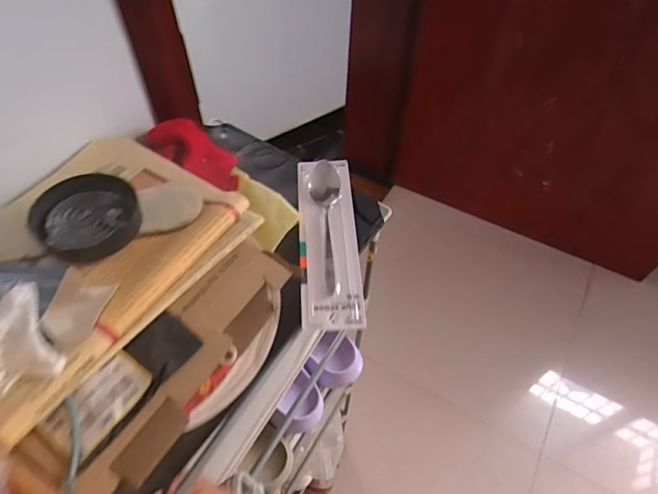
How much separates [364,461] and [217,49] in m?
1.824

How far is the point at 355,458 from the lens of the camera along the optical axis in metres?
1.186

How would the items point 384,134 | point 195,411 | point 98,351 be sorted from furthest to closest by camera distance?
point 384,134
point 195,411
point 98,351

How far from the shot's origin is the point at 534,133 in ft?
5.412

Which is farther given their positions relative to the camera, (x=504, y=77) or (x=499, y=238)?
(x=499, y=238)

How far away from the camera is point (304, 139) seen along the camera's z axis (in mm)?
2236

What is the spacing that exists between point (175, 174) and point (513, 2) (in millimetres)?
1303

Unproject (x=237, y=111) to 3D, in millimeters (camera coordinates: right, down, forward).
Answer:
(-460, -682, 2213)

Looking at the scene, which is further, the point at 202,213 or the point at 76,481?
the point at 202,213

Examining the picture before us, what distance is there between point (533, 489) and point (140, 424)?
125.0 cm

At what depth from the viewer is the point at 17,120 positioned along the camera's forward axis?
0.508m

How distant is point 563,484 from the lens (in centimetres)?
116.5

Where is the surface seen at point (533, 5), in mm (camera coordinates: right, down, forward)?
(591, -698, 1272)

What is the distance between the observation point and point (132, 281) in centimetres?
38.6

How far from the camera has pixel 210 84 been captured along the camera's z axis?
2167mm

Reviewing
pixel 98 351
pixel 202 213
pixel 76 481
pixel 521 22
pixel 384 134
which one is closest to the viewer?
pixel 76 481

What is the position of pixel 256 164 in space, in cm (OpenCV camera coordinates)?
(-9.3, -10.5, 56.1)

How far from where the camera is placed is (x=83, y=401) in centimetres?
33.8

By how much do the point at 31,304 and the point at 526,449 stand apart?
1.318 m

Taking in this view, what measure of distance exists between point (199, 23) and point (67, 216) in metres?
1.851

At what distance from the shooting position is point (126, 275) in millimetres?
394

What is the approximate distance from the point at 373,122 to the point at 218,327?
156.1 centimetres

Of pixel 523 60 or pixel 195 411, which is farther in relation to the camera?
pixel 523 60
